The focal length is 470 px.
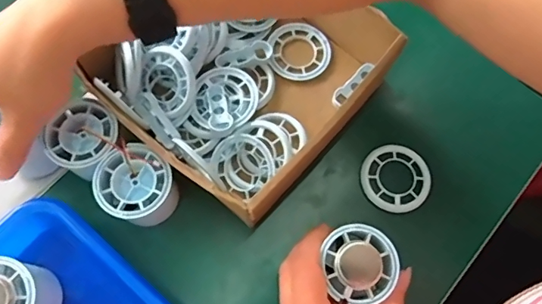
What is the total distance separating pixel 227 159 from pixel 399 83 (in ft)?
0.65

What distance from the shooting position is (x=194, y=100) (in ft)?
1.25

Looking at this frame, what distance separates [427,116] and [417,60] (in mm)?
61

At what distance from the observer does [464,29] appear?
27.6cm

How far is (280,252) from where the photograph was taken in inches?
14.50

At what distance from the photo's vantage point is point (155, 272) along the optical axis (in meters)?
0.38

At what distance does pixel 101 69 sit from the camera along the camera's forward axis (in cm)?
39.9

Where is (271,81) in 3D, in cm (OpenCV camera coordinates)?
(0.0, -6.2, 41.1)

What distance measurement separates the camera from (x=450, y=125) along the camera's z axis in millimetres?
462

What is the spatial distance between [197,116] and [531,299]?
26.6cm

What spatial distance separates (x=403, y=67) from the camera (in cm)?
45.4

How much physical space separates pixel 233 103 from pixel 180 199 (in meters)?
0.09

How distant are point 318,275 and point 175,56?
199 millimetres

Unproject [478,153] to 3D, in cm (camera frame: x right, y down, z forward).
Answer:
(20.2, 0.2, 45.3)

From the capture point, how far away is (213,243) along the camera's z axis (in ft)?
1.23

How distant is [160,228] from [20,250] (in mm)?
104

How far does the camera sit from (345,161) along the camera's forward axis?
404 millimetres

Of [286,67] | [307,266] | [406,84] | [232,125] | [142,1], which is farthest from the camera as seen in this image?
[406,84]

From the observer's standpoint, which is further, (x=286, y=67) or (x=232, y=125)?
(x=286, y=67)

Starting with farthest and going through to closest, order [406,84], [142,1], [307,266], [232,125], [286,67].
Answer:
[406,84] > [286,67] > [232,125] > [307,266] > [142,1]

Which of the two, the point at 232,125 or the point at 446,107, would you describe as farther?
the point at 446,107

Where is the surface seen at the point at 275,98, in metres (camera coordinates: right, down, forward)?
(0.004, -0.048, 0.418)

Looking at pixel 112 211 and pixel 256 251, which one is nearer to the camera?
pixel 112 211
